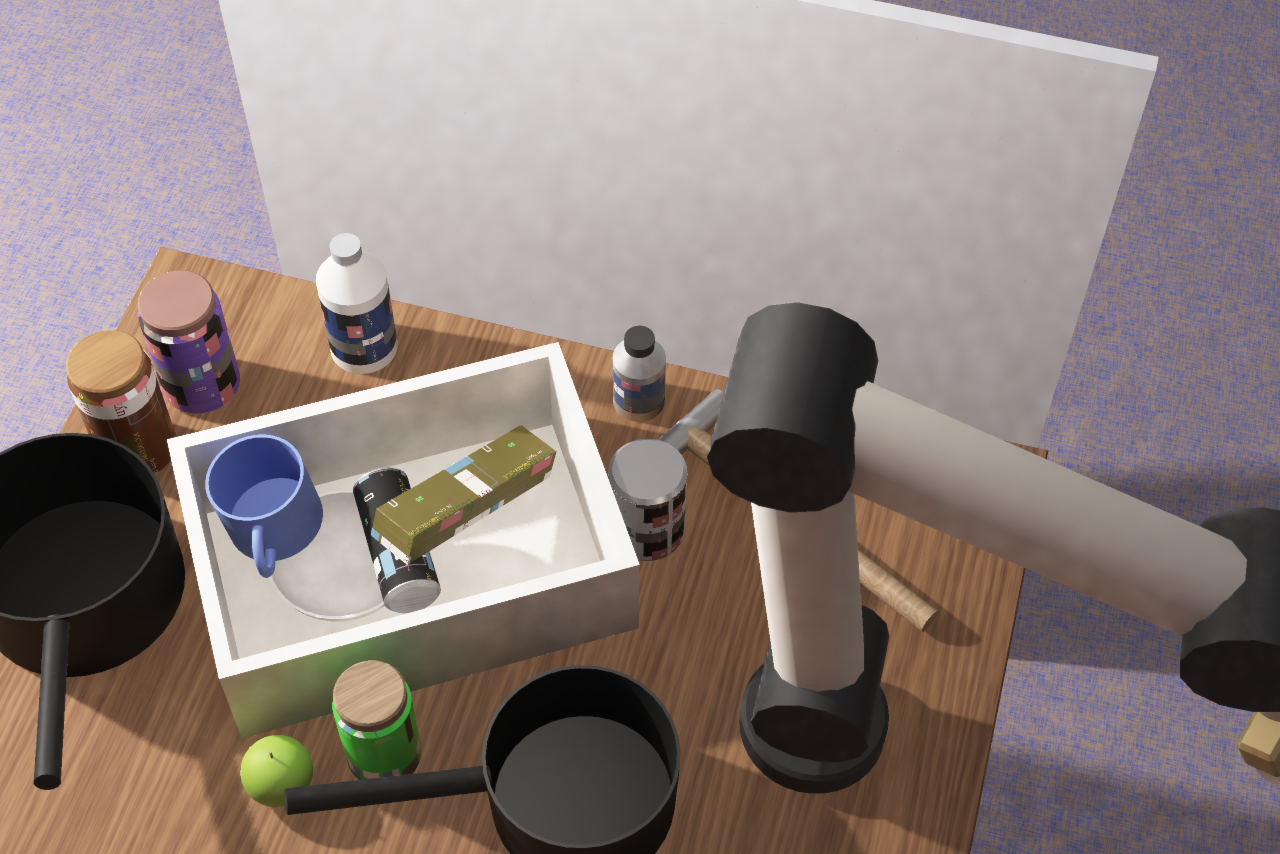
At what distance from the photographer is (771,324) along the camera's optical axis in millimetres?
1369

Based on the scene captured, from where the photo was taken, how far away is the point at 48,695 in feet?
5.427

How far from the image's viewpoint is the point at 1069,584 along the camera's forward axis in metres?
1.384

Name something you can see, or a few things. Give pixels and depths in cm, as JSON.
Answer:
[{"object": "pot", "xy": [553, 768], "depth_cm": 175.5}, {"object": "mug", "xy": [260, 491], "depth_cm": 185.9}]

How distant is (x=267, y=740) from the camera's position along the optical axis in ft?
5.629

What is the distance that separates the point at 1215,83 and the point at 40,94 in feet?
6.869

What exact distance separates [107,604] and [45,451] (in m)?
0.193

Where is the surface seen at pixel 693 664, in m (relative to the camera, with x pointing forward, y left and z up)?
(1.820, -0.050, -0.222)

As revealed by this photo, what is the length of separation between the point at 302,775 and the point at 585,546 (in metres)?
0.358

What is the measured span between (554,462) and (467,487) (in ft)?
0.520

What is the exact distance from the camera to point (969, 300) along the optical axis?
2.190 m

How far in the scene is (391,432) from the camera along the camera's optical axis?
189.2 cm

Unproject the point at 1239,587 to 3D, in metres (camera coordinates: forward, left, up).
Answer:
(1.362, -0.420, -0.112)

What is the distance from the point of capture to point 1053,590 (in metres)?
2.894

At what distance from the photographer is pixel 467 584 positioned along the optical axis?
6.112 ft

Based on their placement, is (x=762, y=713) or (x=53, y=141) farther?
(x=53, y=141)

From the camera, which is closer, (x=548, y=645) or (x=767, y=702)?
(x=767, y=702)

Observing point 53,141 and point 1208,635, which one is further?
point 53,141
